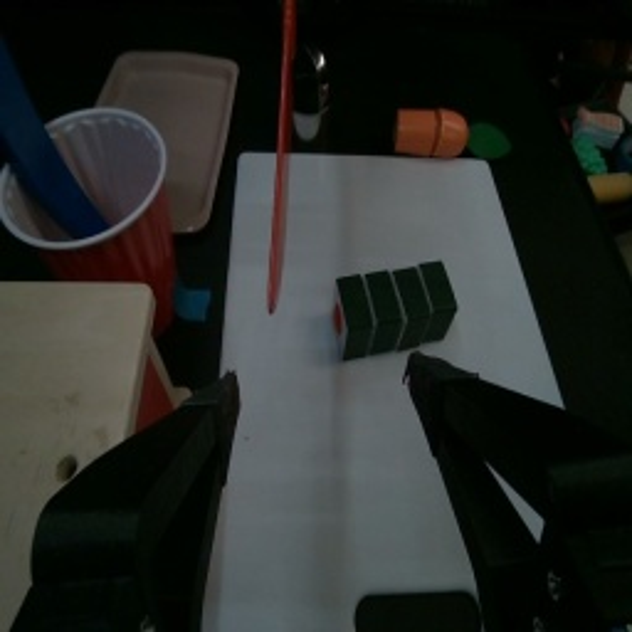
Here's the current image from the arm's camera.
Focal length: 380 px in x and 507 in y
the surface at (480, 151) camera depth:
45.5 centimeters
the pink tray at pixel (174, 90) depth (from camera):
47.5 centimeters
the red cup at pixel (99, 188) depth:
30.1 centimeters
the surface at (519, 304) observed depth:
36.1 centimeters
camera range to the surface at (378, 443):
29.6 centimeters
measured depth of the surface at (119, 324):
20.0 centimeters
